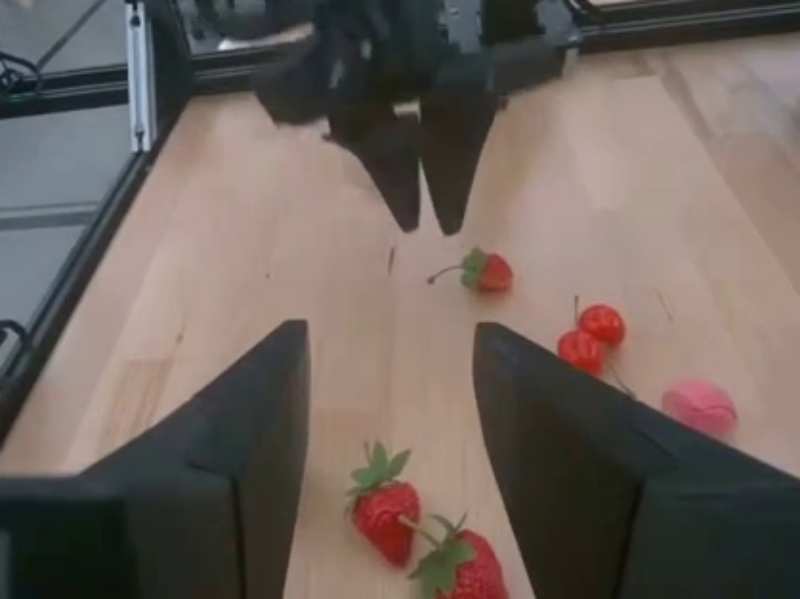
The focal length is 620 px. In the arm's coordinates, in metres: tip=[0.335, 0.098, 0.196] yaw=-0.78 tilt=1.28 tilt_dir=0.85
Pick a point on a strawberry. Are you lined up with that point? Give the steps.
Strawberry: at (386, 506)
Where the gripper would land if lowered vertically: below the picture
Gap right in the picture ≈ -0.022 m
Gap up in the picture ≈ 0.077 m
Picture right, in the arm's axes = (cos(yaw), sin(yaw)) = (cos(-0.78), sin(-0.78)) = (0.711, -0.703)
Picture up, in the arm's axes = (-sin(yaw), cos(yaw)) = (0.703, 0.711)
Move = gap right × picture right + gap up × picture up = -0.022 × (0.711, -0.703) + 0.077 × (0.703, 0.711) = (0.038, 0.070) m
Target = tip + move = (0.335, 0.098) + (0.038, 0.070) = (0.373, 0.168) m
Length of the move = √(0.038² + 0.070²) = 0.080 m
Lined up (within 0.02 m)? 0.080 ≥ 0.02, so no
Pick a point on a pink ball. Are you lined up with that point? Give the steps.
Pink ball: at (699, 407)
Where the gripper would land if lowered vertically: below the picture
Gap right in the picture ≈ 0.131 m
Gap up in the picture ≈ 0.115 m
Picture right, in the arm's axes = (cos(yaw), sin(yaw)) = (cos(-0.78), sin(-0.78)) = (0.711, -0.703)
Picture up, in the arm's axes = (-sin(yaw), cos(yaw)) = (0.703, 0.711)
Move = gap right × picture right + gap up × picture up = 0.131 × (0.711, -0.703) + 0.115 × (0.703, 0.711) = (0.174, -0.010) m
Target = tip + move = (0.335, 0.098) + (0.174, -0.010) = (0.509, 0.088) m
Length of the move = √(0.174² + (-0.010)²) = 0.174 m
Lined up (within 0.02 m)? 0.174 ≥ 0.02, so no
